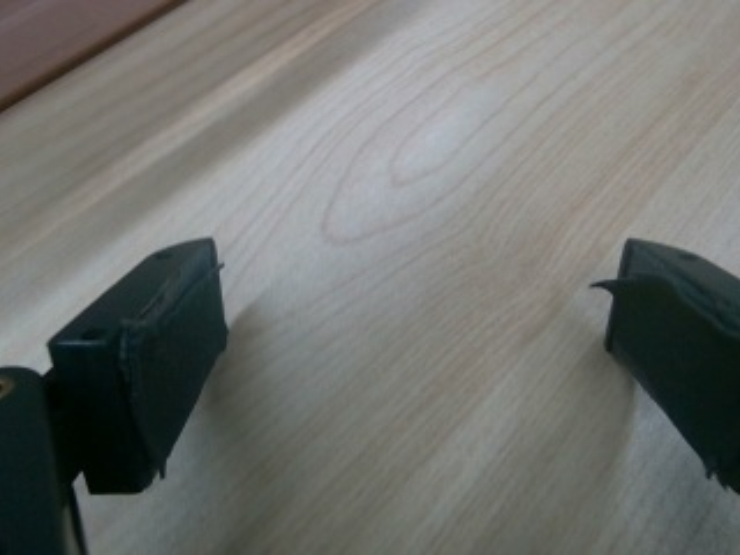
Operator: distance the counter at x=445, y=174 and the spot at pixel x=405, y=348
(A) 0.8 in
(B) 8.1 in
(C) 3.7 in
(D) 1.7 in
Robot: D
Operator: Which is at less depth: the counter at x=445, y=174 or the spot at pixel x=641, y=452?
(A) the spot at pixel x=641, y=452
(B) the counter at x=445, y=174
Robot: A
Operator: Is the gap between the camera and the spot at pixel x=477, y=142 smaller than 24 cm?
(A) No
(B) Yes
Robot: B
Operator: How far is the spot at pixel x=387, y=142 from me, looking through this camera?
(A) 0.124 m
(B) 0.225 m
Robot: A
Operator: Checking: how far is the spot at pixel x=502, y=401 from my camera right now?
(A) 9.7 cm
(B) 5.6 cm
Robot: A
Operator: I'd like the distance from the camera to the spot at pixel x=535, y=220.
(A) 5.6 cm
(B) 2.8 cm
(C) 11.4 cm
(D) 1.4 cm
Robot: C
